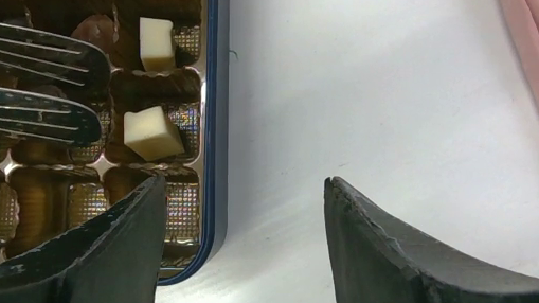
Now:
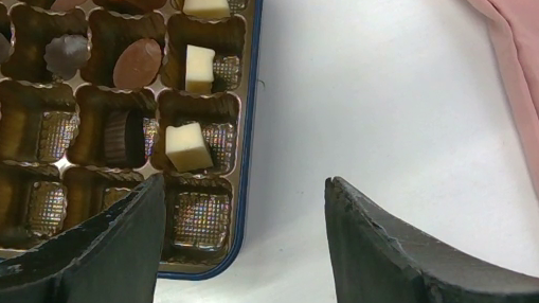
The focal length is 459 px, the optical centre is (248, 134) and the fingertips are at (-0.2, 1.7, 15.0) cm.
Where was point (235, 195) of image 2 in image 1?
[203, 185]
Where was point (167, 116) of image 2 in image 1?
[126, 100]
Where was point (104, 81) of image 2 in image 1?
[52, 67]
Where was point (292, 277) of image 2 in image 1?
[283, 267]
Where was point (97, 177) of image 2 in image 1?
[55, 175]
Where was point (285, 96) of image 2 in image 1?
[260, 67]
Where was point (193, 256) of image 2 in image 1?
[171, 253]
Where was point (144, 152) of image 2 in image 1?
[100, 144]
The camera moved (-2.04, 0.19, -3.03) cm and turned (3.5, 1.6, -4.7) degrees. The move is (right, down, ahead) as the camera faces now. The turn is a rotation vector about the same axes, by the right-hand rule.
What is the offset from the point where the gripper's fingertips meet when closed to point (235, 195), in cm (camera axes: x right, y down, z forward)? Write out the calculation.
Match in image 1: (203, 185)
Lens distortion: small
With the camera's turn undone = (203, 185) rotated by (-3.5, -1.6, 4.7) degrees = (184, 209)
Disparity in x = 184 - 235 = -51 px
Pixels from centre = 184 - 248 = -64 px
Depth = (focal length * move right - pixels from centre * move ahead) / disparity = (459 * (-2.04) - (-64) * (-3.03)) / (-51) = (-936.36 - 193.92) / (-51) = -1130.28 / (-51) = 22.2 cm
Right of the camera = (x - centre x) * depth / focal length = (235 - 248) * 22.2 / 459 = -0.6 cm
Down from the camera = (y - centre y) * depth / focal length = (195 - 134) * 22.2 / 459 = 3.0 cm
Offset = (right, down, depth) - fingertips = (-0.6, 3.0, 22.2) - (-0.2, 1.7, 15.0) = (-0.4, 1.3, 7.2) cm
Between the fingers? no
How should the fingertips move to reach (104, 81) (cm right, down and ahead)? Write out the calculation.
Match in image 1: (52, 67)
Lens distortion: small
With the camera's turn undone = (52, 67) rotated by (-3.5, -1.6, 4.7) degrees = (43, 78)
Disparity in x = 43 - 104 = -61 px
Pixels from centre = 43 - 248 = -205 px
Depth = (focal length * move right - pixels from centre * move ahead) / disparity = (459 * (-2.04) - (-205) * (-3.03)) / (-61) = (-936.36 - 621.15) / (-61) = -1557.51 / (-61) = 25.5 cm
Right of the camera = (x - centre x) * depth / focal length = (104 - 248) * 25.5 / 459 = -8.0 cm
Down from the camera = (y - centre y) * depth / focal length = (81 - 134) * 25.5 / 459 = -2.9 cm
Offset = (right, down, depth) - fingertips = (-8.0, -2.9, 25.5) - (-0.2, 1.7, 15.0) = (-7.8, -4.6, 10.5) cm
Between the fingers? no
